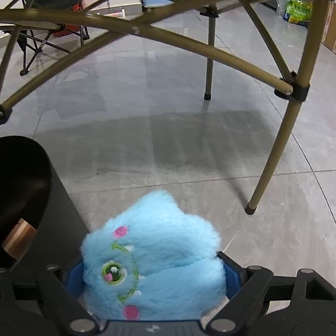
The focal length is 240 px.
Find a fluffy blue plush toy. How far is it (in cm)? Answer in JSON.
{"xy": [156, 256], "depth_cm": 11.1}
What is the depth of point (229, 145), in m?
0.606
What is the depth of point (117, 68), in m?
0.874
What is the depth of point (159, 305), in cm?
10.1
